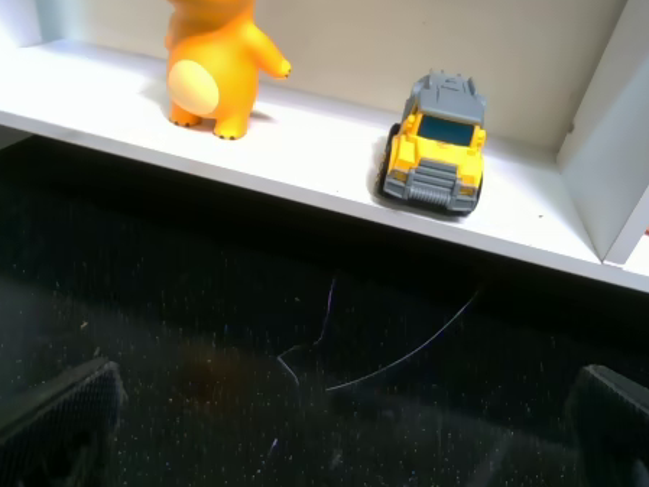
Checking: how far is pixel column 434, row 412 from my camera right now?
~28.4 centimeters
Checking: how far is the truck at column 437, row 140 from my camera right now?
~27.9 centimeters
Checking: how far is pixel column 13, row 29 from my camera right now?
~44.8 centimeters
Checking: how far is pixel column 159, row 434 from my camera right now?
~24.4 centimeters
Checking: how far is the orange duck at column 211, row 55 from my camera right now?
~31.2 centimeters
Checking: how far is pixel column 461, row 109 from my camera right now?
~27.6 centimeters
